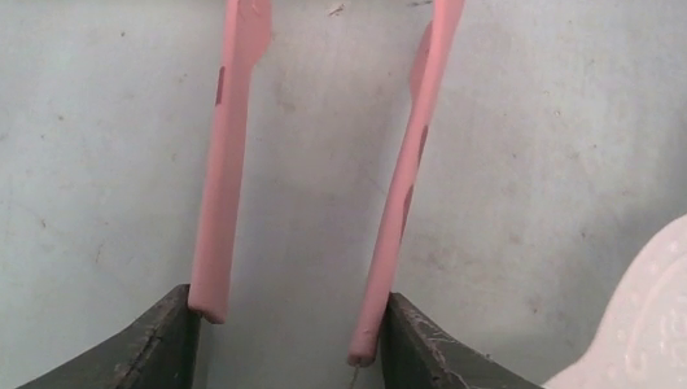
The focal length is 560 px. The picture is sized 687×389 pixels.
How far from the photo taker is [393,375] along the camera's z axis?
129 millimetres

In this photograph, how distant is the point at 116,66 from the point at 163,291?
0.266 feet

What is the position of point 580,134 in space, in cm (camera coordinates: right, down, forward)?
(7.5, -1.9, 18.7)

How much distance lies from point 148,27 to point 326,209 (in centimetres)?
9.1

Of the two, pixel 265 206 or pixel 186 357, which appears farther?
pixel 265 206

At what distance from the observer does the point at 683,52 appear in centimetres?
20.7

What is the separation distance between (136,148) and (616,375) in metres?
0.15

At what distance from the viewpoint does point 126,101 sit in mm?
177

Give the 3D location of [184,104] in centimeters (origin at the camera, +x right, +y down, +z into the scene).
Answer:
(-5.1, -2.9, 17.9)

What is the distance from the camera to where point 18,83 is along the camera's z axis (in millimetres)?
177

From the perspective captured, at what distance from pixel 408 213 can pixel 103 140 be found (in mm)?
97

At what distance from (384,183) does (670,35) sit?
122 millimetres

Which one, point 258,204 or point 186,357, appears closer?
point 186,357

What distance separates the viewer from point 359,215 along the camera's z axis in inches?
6.55

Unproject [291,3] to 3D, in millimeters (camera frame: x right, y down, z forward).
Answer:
(-19, -67, 203)

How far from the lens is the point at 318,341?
0.15 meters

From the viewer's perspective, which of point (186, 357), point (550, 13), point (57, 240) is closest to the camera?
point (186, 357)

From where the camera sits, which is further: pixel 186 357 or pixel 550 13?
pixel 550 13

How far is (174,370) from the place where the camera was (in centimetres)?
11.4

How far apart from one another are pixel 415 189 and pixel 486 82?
4.9 cm

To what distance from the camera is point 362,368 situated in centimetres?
14.5

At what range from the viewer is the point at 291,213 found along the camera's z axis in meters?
0.17

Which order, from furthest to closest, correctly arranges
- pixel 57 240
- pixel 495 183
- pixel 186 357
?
pixel 495 183, pixel 57 240, pixel 186 357
